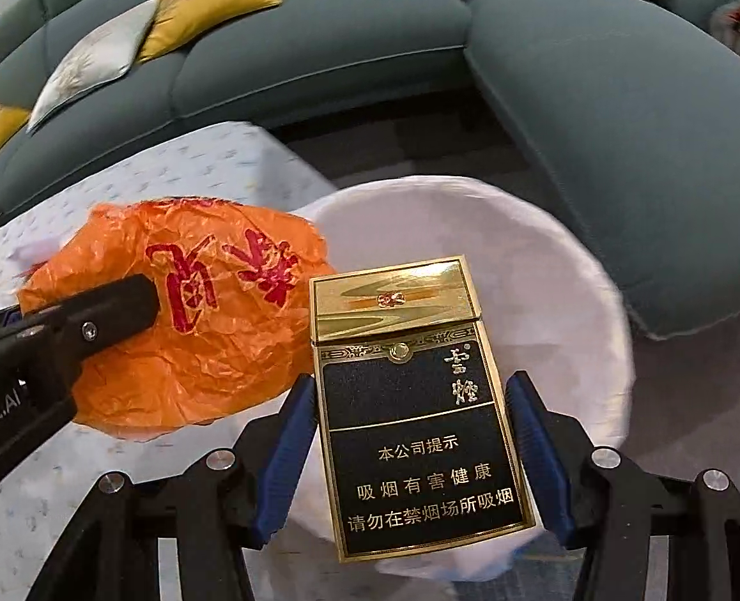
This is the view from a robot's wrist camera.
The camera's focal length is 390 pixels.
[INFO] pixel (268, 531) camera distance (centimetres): 7.0
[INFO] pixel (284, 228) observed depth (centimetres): 15.7
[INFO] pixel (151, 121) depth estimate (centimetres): 76.2
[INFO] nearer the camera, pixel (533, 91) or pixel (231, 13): pixel (533, 91)
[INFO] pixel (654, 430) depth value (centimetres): 55.9
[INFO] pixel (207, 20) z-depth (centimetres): 78.1
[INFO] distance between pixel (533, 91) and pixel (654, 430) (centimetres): 63.6
